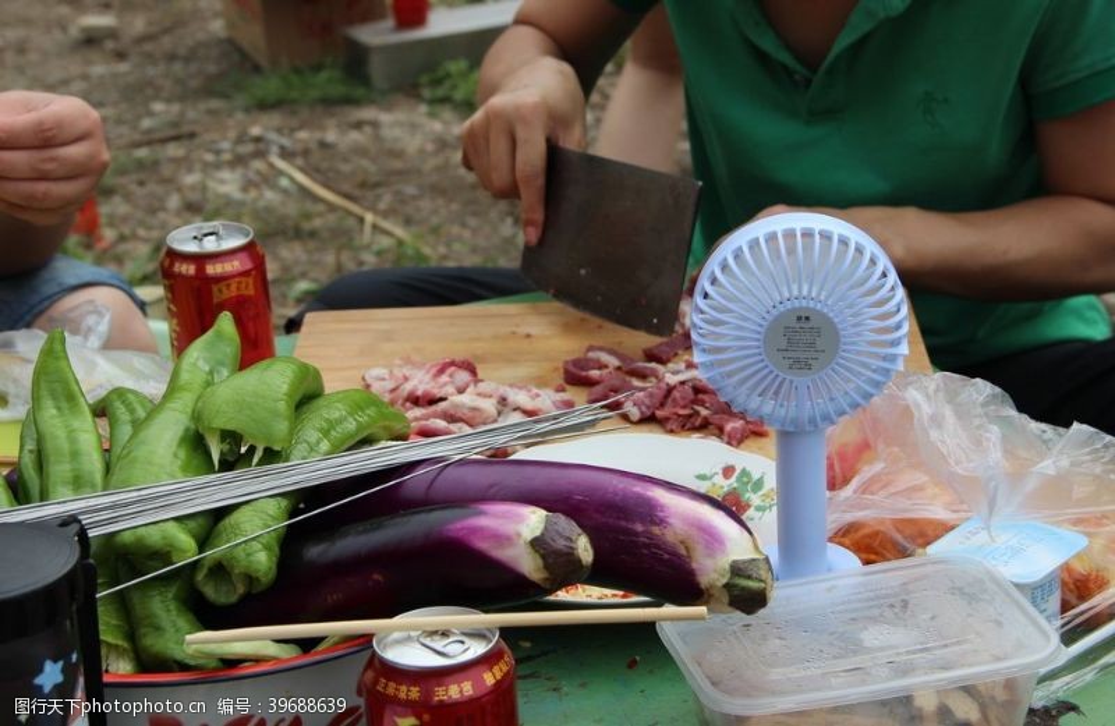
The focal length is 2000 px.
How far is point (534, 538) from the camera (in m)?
0.908
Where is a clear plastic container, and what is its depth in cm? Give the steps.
Position in the image: (873, 651)
Edges: (678, 662), (1057, 637)
Size in pixels = sqrt((1057 - 678)^2 + (662 - 637)^2) = 380 px
Actual size ≈ 17.5 cm
Depth = focal length * actual size / size in pixels = 2000 * 17.5 / 380 = 92.1 cm
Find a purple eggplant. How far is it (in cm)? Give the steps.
Position in the image: (609, 513)
Edges: (325, 488), (768, 563)
Size in pixels = sqrt((768 - 325)^2 + (563 - 488)^2) = 449 px
Actual size ≈ 21.1 cm
Depth = focal length * actual size / size in pixels = 2000 * 21.1 / 449 = 94.0 cm
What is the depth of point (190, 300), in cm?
126.2
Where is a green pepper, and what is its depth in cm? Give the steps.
Position in the image: (174, 449)
Edges: (141, 569), (222, 312)
Size in pixels = sqrt((222 - 141)^2 + (569 - 312)^2) = 269 px
Actual size ≈ 13.3 cm
Depth = focal length * actual size / size in pixels = 2000 * 13.3 / 269 = 98.9 cm
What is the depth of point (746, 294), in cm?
93.8
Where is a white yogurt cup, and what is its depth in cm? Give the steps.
Position in the image: (1019, 556)
Edges: (951, 531), (1059, 572)
Size in pixels = sqrt((1059 - 951)^2 + (572 - 531)^2) = 116 px
Actual size ≈ 5.8 cm
Depth = focal length * actual size / size in pixels = 2000 * 5.8 / 116 = 100.0 cm
